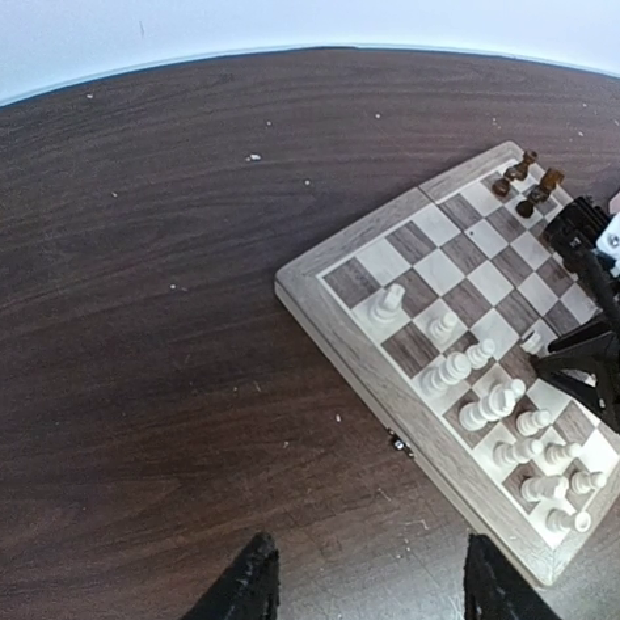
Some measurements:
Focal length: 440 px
Input: How far does the hand need to go straight ahead to be even with the pawn @ <559, 521>? Roughly is fine.
Output: 12 cm along the approach axis.
Input: How far does the hand need to go straight ahead to be even with the board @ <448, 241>? Roughly is fine.
Output: 27 cm along the approach axis.
Input: Operator question: is the pawn @ <559, 521> to the gripper's left in this view?
Output: No
Input: Relative to the gripper, is the board on the left?
Output: No
